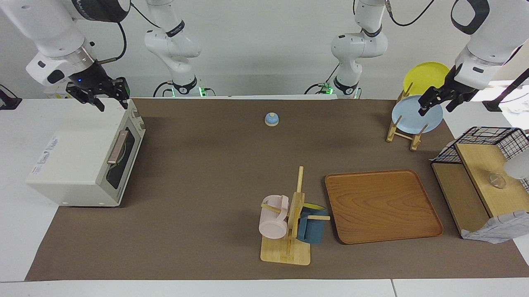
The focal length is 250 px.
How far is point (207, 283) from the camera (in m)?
0.776
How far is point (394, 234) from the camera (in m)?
0.868
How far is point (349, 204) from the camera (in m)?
0.927
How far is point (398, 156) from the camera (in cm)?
105.9
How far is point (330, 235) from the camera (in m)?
0.868
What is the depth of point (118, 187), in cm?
89.0
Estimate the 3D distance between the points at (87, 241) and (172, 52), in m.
0.795
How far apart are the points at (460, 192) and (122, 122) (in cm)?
126.3
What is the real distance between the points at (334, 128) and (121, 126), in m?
0.851
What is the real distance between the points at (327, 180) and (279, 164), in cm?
19.5
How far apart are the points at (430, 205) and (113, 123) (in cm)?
117.1
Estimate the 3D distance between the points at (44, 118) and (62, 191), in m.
0.593
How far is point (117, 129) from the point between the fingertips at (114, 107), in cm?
16.6
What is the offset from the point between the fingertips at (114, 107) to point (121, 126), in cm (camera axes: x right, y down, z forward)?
-7.0, 3.9, 16.0
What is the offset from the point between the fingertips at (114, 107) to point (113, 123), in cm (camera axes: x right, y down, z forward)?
-9.3, 3.1, 15.1
